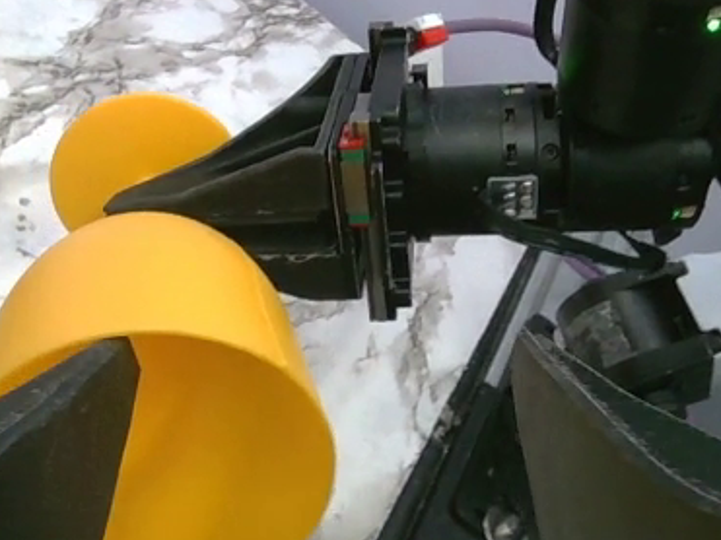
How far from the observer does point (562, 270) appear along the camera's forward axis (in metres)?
0.652

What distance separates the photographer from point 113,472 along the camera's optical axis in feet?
0.447

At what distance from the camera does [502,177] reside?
0.861ft

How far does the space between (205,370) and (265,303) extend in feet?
0.086

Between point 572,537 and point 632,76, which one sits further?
point 632,76

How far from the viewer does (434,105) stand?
0.271 meters

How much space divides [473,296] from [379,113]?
34.7 cm

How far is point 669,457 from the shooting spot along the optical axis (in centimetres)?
8.6

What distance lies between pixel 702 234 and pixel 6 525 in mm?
729

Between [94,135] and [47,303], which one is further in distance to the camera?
[94,135]

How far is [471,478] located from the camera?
466mm

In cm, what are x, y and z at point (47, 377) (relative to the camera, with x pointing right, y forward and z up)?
(-4.9, 12.0, -1.7)

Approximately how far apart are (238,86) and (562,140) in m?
0.376

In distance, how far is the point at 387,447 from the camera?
456mm

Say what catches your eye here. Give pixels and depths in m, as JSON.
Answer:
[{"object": "bowl", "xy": [175, 403], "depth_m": 0.202}]

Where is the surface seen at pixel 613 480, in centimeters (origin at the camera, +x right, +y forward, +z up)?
(3.1, 9.4, -2.6)

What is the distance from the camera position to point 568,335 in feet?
1.450

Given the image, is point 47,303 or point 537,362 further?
point 47,303
